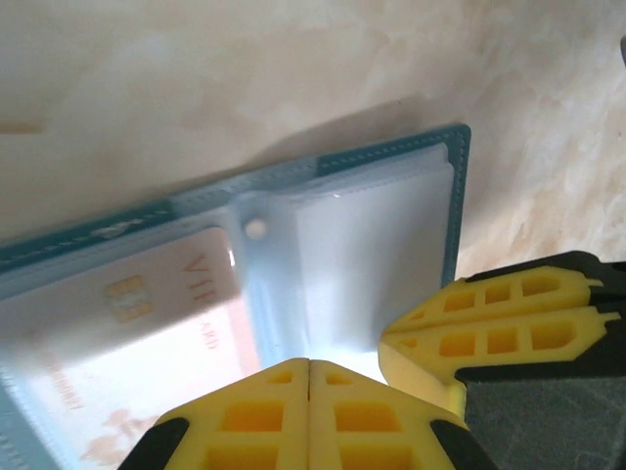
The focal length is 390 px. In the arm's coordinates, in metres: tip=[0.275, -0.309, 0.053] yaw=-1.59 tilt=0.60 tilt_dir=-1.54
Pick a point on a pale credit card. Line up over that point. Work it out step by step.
Pale credit card: at (166, 293)
Going straight down, the gripper lands at: (254, 319)
Gap right in the picture ≈ -0.023 m
Gap up in the picture ≈ 0.017 m
Picture right, in the arm's axes = (cos(yaw), sin(yaw)) = (cos(-1.59), sin(-1.59)) = (-0.019, -1.000)
Picture up, in the arm's axes = (-sin(yaw), cos(yaw)) = (1.000, -0.019)
Move = gap right · picture right + gap up · picture up = -0.023 · (-0.019, -1.000) + 0.017 · (1.000, -0.019) = (0.017, 0.023) m
New position = tip + move = (0.275, -0.309) + (0.017, 0.023) = (0.292, -0.286) m
Distance to move = √(0.017² + 0.023²) = 0.029 m
Lined up before moving (within 0.02 m)? 0.029 ≥ 0.02, so no
